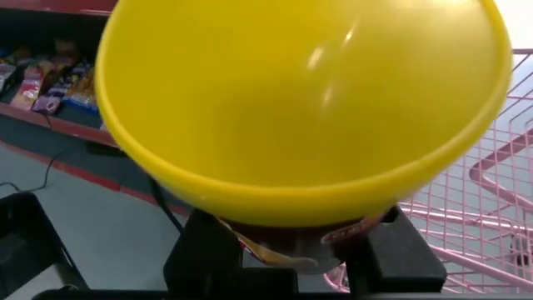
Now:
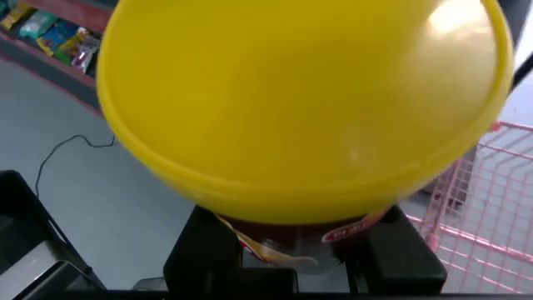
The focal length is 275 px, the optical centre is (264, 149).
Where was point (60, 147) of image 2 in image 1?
out of view
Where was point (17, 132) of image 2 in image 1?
out of view
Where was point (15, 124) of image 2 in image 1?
out of view
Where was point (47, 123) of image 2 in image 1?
out of view
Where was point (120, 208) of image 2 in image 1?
hidden
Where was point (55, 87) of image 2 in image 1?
out of view
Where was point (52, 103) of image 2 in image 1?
out of view
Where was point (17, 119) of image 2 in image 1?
out of view
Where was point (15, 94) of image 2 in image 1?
out of view
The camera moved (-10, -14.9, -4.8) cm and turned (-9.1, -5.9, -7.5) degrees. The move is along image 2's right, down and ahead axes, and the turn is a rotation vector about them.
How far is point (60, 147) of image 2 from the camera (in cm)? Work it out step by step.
In image 1: out of view, so can't triangulate
Depth by eye ≈ 154.7 cm
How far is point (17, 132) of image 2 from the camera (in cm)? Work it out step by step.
In image 1: out of view, so can't triangulate
Depth by eye ≈ 164.1 cm
